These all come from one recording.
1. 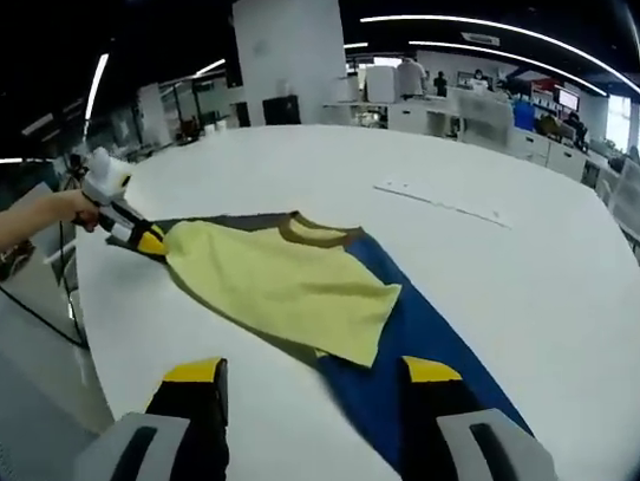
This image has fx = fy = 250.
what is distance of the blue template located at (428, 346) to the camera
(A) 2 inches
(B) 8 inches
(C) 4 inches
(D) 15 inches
(B)
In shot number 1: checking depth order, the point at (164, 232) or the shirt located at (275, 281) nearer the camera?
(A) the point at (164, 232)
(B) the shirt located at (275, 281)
(B)
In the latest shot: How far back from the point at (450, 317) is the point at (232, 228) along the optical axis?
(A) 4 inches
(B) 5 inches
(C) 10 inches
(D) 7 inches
(D)
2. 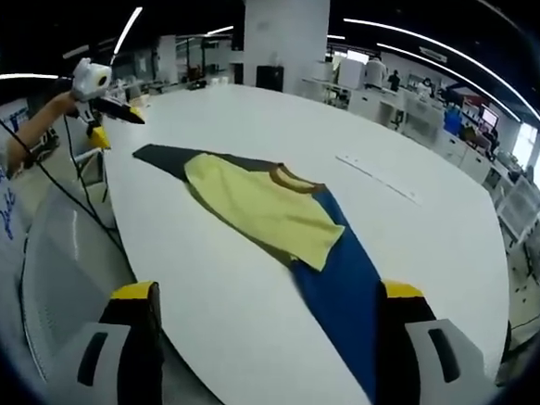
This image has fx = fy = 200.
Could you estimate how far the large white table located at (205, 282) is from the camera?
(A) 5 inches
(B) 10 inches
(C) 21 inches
(B)
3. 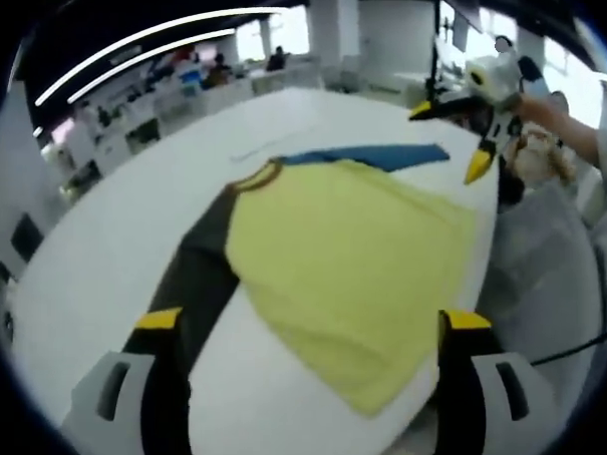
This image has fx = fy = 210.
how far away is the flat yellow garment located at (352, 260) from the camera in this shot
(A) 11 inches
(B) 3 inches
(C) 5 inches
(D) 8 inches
(A)
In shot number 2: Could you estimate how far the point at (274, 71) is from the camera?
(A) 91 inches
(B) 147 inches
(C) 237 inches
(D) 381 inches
(A)
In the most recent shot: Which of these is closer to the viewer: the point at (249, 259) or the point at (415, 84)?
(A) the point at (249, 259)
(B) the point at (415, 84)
(A)
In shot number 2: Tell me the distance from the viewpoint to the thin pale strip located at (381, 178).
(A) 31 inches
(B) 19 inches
(B)
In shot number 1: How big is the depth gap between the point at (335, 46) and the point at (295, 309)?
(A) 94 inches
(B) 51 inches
(A)
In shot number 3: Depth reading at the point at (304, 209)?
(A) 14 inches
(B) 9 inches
(A)
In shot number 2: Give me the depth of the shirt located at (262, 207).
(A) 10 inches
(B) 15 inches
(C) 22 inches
(B)
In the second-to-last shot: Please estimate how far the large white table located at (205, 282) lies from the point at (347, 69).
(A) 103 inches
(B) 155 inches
(A)
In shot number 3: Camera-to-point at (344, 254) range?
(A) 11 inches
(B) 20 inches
(A)
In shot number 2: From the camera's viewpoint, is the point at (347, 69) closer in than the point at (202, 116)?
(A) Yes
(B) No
(B)
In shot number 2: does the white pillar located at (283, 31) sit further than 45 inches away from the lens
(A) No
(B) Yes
(B)
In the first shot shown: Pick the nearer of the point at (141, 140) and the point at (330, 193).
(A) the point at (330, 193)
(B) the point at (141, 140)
(A)
